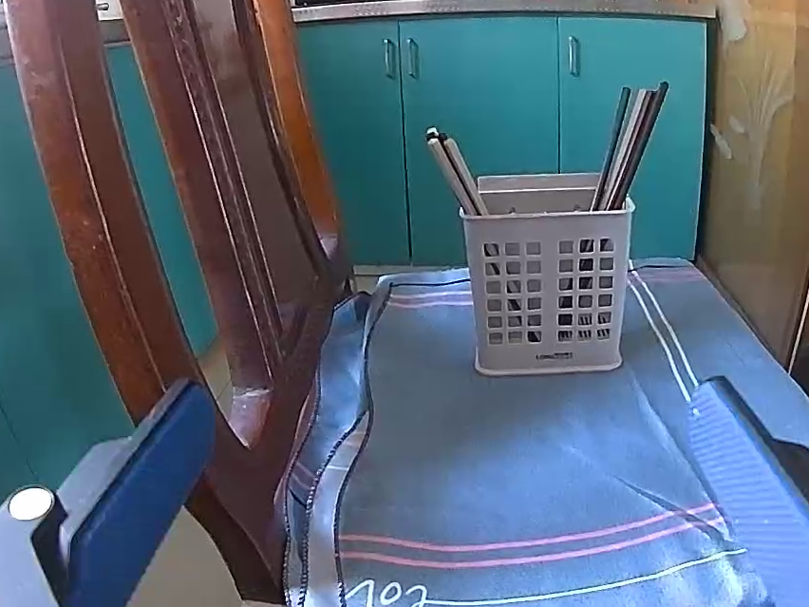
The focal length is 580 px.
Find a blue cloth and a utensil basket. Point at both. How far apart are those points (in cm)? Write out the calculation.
Blue cloth: pixel (471, 522), depth ≈ 35.1 cm
Utensil basket: pixel (545, 261), depth ≈ 48.4 cm
Difference in the image plane ≈ 17.9 cm
Depth difference = 48.4 - 35.1 = 13.3 cm
Straight-line distance = √(difference in the image plane² + depth difference²) = √(17.9² + 13.3²) = 22.3 cm
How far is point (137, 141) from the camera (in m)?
0.994
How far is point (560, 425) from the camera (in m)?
0.445
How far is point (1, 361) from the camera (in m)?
0.618
